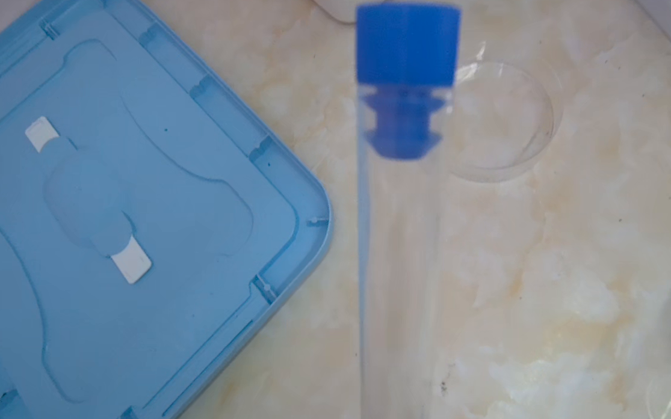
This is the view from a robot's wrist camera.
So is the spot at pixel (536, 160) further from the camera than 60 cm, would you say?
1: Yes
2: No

2

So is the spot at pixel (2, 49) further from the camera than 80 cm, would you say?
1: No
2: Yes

1

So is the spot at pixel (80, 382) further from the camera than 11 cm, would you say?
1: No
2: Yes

2

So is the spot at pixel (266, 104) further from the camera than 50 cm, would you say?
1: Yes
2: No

2

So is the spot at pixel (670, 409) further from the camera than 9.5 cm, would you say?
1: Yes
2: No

1

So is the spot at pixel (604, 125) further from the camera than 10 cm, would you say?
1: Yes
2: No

1

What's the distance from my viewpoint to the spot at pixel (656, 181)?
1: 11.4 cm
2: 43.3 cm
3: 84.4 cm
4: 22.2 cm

4

